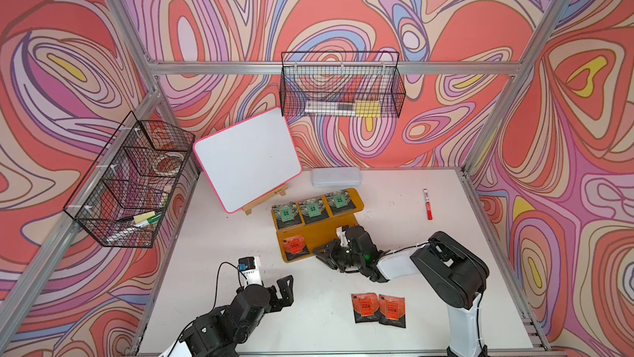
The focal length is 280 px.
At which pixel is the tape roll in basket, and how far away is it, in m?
(164, 164), 0.890 m
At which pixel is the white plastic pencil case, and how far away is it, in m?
(322, 177), 1.195 m
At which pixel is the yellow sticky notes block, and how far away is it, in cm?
(363, 108), 83.5 cm
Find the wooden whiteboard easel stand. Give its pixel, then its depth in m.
(247, 209), 1.048 m
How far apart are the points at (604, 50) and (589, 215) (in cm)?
38.7
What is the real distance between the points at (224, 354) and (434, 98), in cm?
100.8
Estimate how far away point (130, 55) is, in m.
0.84
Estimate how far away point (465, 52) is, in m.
0.91
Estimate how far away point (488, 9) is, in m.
0.81
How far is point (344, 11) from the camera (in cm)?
81.4
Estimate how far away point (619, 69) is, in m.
0.63
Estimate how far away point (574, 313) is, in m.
0.74
